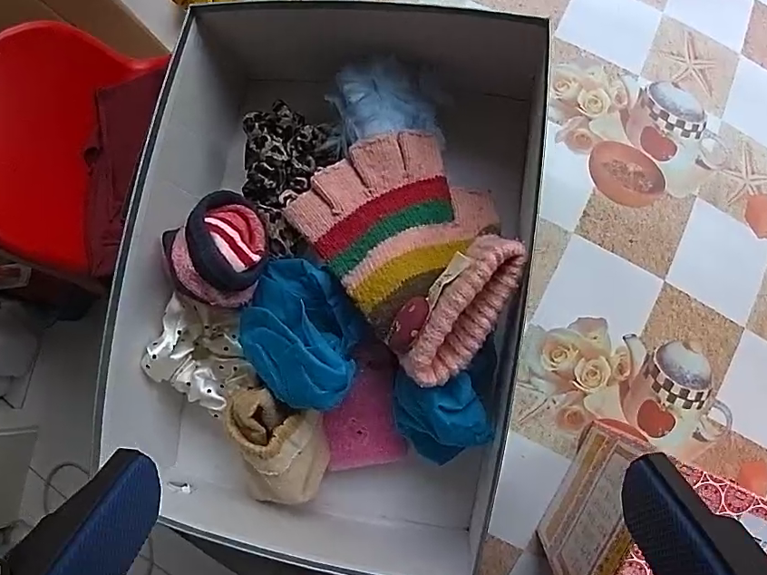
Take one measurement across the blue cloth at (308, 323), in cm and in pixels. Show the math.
Real size: about 7.2 cm
Edges: (272, 393), (333, 276)
Size in the image = sqrt((333 - 272)^2 + (393 - 276)^2) = 132 px
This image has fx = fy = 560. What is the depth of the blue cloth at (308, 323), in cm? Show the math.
Depth = focal length * real size / size in the image = 560 * 7.2 / 132 = 30.5 cm
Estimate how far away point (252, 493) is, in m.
0.319
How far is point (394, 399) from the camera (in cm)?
29.1
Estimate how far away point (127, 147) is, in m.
0.661
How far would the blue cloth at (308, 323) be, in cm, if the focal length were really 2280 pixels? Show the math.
Depth = focal length * real size / size in the image = 2280 * 7.2 / 132 = 124.4 cm
